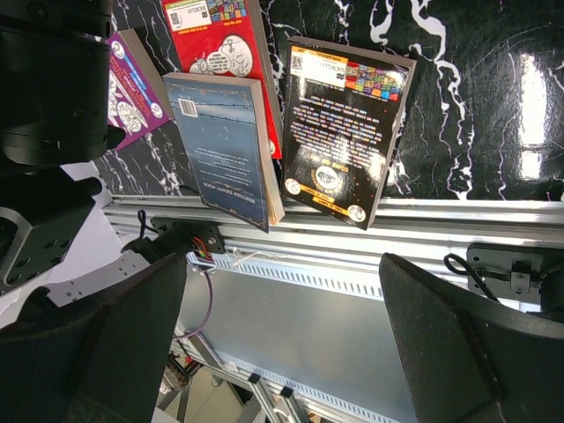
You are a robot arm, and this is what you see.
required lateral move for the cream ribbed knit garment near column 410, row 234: No cream ribbed knit garment visible
black book pixel: column 344, row 131
